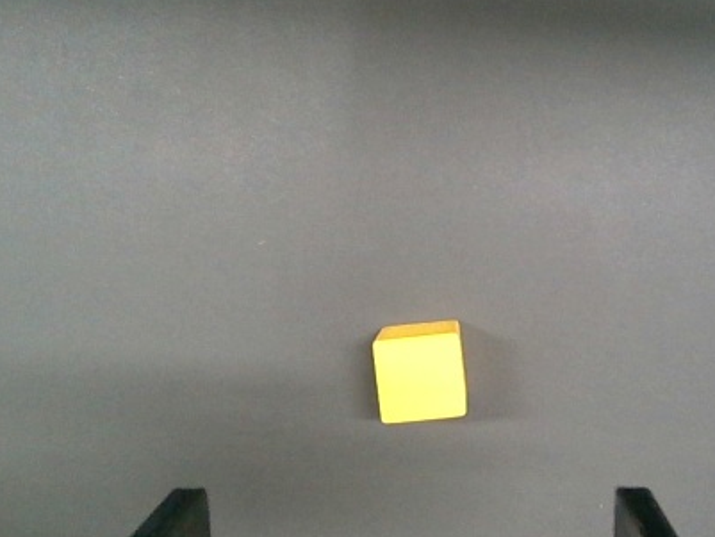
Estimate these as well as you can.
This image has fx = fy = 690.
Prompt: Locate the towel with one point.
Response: I'd need a view that shows the towel, and this one doesn't.

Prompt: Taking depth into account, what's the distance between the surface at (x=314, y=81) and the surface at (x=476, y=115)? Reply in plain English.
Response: roughly 0.105m

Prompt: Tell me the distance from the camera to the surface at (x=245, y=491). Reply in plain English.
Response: 0.471m.

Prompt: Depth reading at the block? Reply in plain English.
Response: It's about 0.398m away.

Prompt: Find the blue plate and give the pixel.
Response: I can't spot any blue plate.

